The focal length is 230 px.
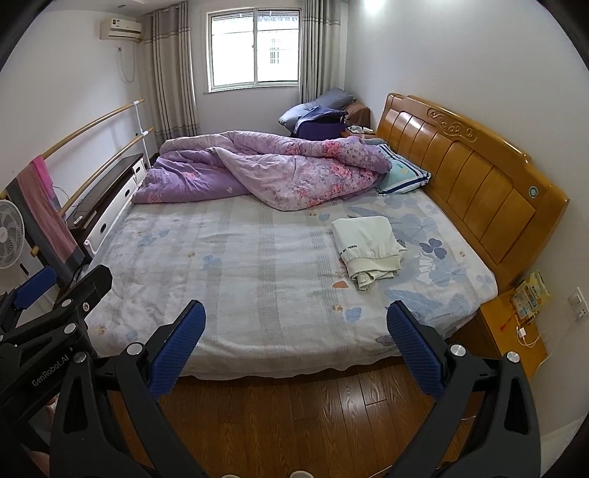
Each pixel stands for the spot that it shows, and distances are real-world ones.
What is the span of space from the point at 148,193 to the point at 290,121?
2019 millimetres

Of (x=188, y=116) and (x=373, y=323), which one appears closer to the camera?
(x=373, y=323)

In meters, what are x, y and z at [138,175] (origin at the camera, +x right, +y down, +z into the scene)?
(-1.854, -0.767, 2.168)

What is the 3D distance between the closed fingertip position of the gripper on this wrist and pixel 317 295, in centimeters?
70.5

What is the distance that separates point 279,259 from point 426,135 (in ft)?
4.340

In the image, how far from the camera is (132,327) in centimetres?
64.2

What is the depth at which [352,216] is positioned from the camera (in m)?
1.159

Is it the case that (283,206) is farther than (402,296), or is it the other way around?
(283,206)

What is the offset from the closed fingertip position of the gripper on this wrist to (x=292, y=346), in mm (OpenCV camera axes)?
(-5, 306, 541)

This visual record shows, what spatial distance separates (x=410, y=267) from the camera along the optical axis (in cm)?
89.9

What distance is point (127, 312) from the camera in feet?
2.244

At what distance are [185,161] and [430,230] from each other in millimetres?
1662

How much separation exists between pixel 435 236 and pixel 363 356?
0.731m

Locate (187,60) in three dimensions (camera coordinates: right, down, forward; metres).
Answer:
(-1.531, -2.589, 2.230)

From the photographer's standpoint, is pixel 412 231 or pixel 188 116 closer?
pixel 412 231

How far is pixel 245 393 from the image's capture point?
90.9cm

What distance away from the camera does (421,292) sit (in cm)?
80.4

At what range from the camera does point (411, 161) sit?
1454 mm

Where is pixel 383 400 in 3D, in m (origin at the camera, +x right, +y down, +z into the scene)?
(0.453, 0.816, 0.873)

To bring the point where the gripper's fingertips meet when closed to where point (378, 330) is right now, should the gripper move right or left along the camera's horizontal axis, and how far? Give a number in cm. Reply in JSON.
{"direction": "right", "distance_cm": 29.2}

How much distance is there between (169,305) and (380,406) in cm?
108.5

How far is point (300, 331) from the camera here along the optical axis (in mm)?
704

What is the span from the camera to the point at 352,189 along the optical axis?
1222mm

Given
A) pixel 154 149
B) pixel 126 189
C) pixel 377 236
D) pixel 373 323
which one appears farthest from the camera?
pixel 154 149

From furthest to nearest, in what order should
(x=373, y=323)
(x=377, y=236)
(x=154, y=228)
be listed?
(x=154, y=228) → (x=377, y=236) → (x=373, y=323)

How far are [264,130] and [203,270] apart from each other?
118.09 inches

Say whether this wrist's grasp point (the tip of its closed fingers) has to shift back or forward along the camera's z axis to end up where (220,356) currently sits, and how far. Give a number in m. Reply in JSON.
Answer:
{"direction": "forward", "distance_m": 0.510}
